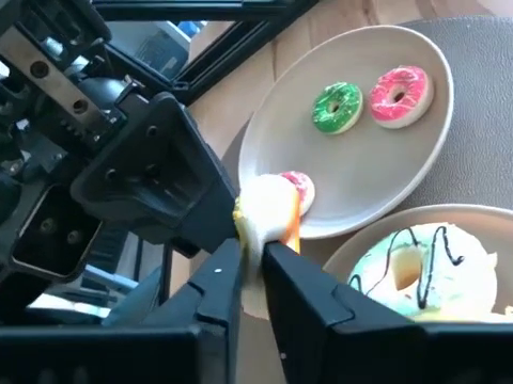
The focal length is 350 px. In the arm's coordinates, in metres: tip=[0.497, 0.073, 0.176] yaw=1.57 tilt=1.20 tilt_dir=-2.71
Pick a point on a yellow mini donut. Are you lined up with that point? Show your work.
Yellow mini donut: at (266, 205)
Going straight down, the gripper lands at: (456, 346)
Error right in the picture ≈ 0.006 m (as if seen from straight overhead; perspective puts the point's pixel left of the landing spot)
Error up in the picture ≈ 0.016 m
Picture right, in the arm's axes = (cos(yaw), sin(yaw)) = (cos(1.57), sin(1.57)) = (0.001, 1.000)
Picture up, in the arm's axes = (-sin(yaw), cos(yaw)) = (-1.000, 0.001)
Move = error right × picture right + error up × picture up = 0.006 × (0.001, 1.000) + 0.016 × (-1.000, 0.001) = (-0.016, 0.006) m
Target = tip + move = (0.497, 0.073) + (-0.016, 0.006) = (0.481, 0.079) m
Length of the move = √((-0.016)² + 0.006²) = 0.017 m
Lined up (within 0.02 m)? 0.017 < 0.02, so yes
